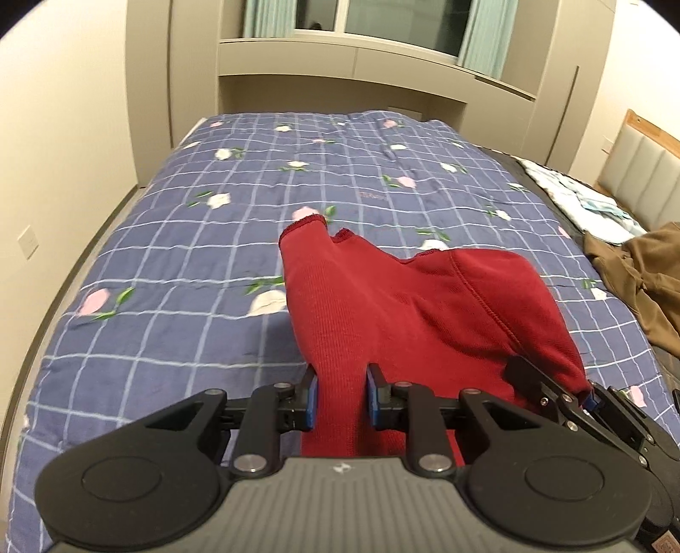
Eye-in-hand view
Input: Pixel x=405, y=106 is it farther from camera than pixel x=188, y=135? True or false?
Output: true
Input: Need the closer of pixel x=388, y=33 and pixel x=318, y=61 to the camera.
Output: pixel x=318, y=61
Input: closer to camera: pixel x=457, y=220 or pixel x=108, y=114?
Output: pixel x=457, y=220
